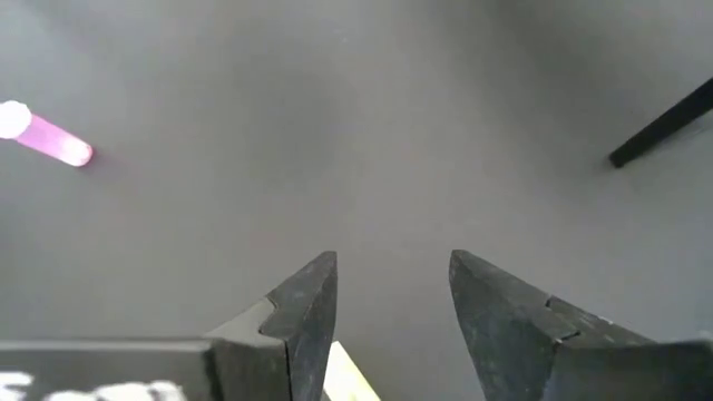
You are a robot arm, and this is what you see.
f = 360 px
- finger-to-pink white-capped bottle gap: 30 cm
